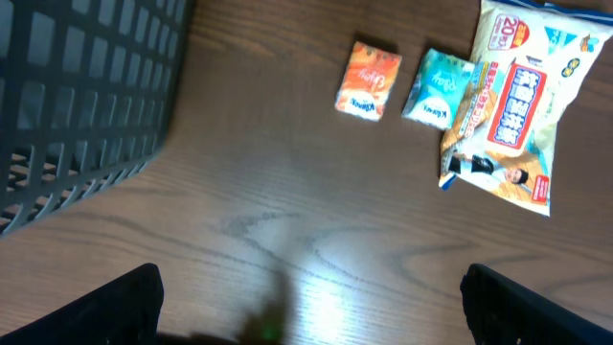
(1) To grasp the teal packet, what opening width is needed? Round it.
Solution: 5 cm
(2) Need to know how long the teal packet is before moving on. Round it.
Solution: 7 cm
